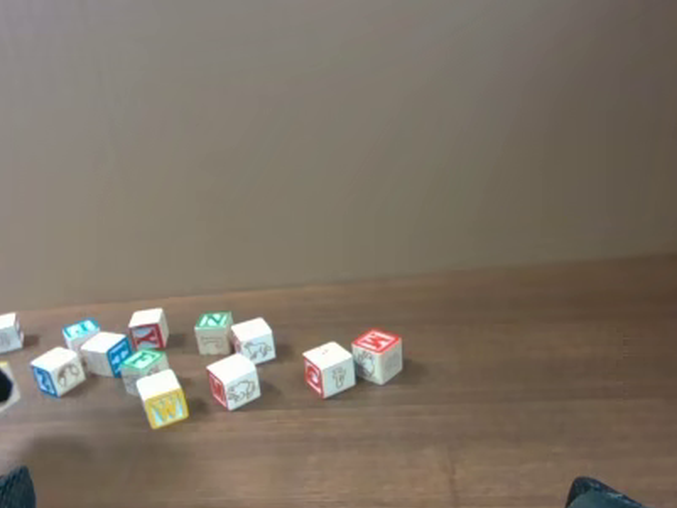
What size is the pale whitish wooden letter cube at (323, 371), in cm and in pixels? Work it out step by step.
Physical size ≈ 4.0 cm
Opposite edges: (305, 379), (351, 361)
Apparent size = √((351 - 305)² + (379 - 361)²) = 49 px
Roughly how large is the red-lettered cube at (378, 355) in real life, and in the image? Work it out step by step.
Physical size ≈ 4.5 cm
Opposite edges: (378, 329), (378, 383)
Apparent size = 383 - 329 = 54 px
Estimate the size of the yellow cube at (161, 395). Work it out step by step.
Physical size ≈ 4.1 cm
Opposite edges: (154, 373), (171, 423)
Apparent size = √((171 - 154)² + (423 - 373)²) = 53 px
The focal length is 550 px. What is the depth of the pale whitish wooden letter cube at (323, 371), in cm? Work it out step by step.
Depth = focal length × physical size / apparent size = 550 × 4.0 / 49 = 44.9 cm
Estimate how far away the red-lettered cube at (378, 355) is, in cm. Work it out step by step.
Depth = focal length × physical size / apparent size = 550 × 4.5 / 54 = 45.8 cm
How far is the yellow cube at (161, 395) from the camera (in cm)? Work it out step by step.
Depth = focal length × physical size / apparent size = 550 × 4.1 / 53 = 42.5 cm
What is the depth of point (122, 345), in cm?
50.3
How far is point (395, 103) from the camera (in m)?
0.549
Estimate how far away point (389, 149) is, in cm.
56.8
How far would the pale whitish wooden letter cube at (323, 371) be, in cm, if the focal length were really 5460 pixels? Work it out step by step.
Depth = focal length × physical size / apparent size = 5460 × 4.0 / 49 = 445.7 cm
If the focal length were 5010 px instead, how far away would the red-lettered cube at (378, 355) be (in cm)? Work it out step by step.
Depth = focal length × physical size / apparent size = 5010 × 4.5 / 54 = 417.5 cm
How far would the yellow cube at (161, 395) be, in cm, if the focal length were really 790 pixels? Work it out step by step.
Depth = focal length × physical size / apparent size = 790 × 4.1 / 53 = 61.1 cm
